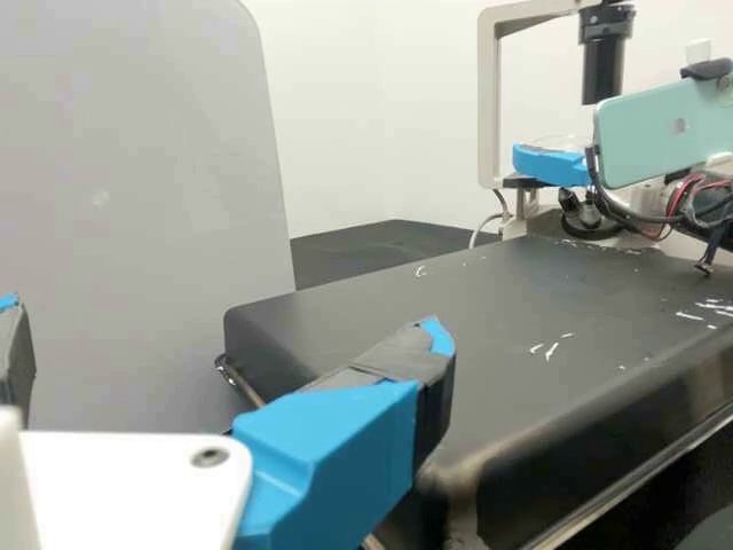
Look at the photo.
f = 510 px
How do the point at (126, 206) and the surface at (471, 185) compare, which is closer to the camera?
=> point at (126, 206)
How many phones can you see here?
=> One
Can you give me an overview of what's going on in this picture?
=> A gripper with blue and black fingers is in the foreground, near a large black surface with rounded edges. Behind it is a pale stand with a black cylinder that looks like part of a microscope, and a phone is mounted among some wires on the right. A smooth grey panel fills much of the left side, in front of a pale wall.
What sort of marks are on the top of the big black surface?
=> It has scattered white marks that look like scratches or chips.
